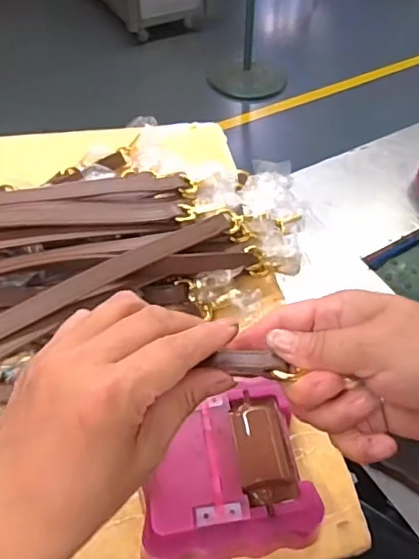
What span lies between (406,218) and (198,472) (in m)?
0.65

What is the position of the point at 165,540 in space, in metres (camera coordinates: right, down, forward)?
(-0.024, 0.148, 0.308)

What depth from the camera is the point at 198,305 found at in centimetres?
44.3

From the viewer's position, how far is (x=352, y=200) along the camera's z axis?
0.86m

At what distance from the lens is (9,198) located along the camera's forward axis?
17.06 inches

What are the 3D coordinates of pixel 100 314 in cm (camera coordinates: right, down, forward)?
(-5.2, 1.7, 26.7)

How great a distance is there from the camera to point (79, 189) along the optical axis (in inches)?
17.95

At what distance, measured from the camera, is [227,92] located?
8.532 ft

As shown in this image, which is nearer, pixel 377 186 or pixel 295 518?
pixel 295 518

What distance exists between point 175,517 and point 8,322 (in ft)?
0.56

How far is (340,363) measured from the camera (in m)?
0.26

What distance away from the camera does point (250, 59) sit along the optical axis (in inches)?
99.95

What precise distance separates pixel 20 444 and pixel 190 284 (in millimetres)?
238

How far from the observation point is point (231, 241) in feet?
1.48

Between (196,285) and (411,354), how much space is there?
0.24 meters

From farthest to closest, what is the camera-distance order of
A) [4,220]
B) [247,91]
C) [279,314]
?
[247,91], [4,220], [279,314]

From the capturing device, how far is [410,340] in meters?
0.24

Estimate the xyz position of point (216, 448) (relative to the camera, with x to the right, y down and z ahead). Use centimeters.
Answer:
(0.5, 10.6, 33.8)

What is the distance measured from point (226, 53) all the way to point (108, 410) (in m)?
2.81

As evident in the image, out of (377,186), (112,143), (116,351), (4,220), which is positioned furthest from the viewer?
(377,186)

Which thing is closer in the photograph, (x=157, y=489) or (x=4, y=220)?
(x=157, y=489)

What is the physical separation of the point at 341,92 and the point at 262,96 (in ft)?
1.28

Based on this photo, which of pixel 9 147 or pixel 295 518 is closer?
pixel 295 518
